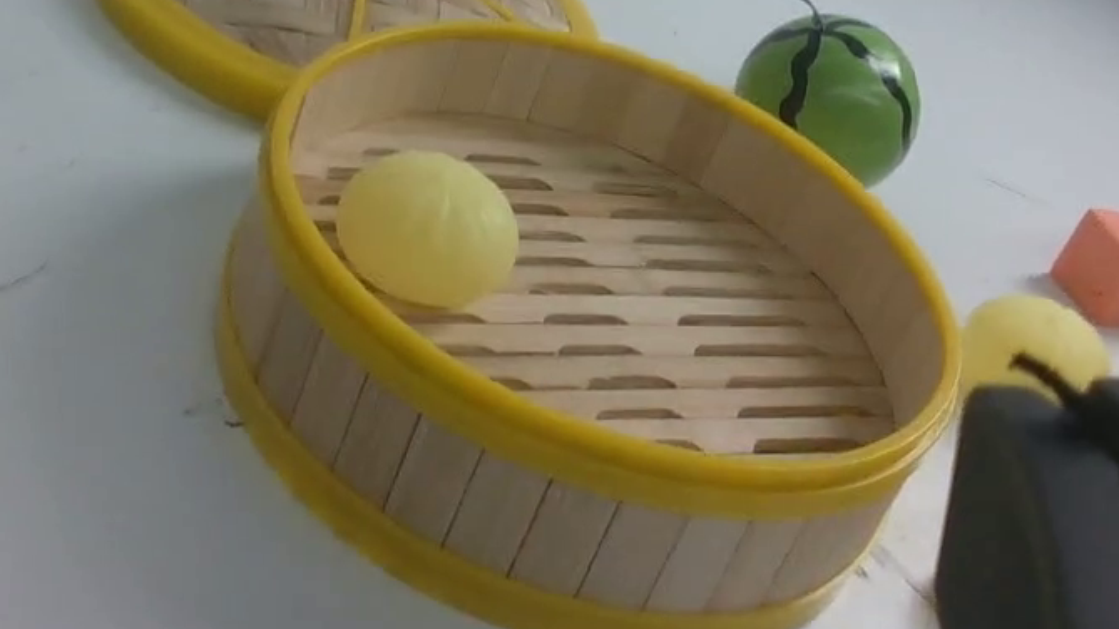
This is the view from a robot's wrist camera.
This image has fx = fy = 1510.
At what distance from the camera does the basket seen at x=608, y=452 appear in millimetres? Just the number. -> 365
How wide is the basket seen at x=608, y=452 from the gripper's point of view in millimetres? Just the number. -> 192
